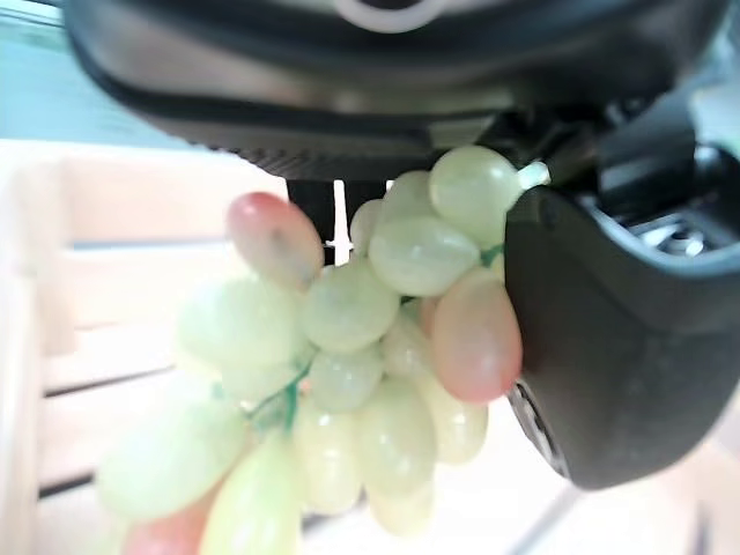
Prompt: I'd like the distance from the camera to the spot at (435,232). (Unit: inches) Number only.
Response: 2.9

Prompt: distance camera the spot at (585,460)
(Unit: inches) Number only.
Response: 2.7

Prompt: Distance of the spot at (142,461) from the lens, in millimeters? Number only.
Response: 74

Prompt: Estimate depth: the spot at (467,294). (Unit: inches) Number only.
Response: 2.8

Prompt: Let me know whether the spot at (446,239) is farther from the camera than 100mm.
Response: no

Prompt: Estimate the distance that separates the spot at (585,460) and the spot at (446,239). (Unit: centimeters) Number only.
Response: 5.1

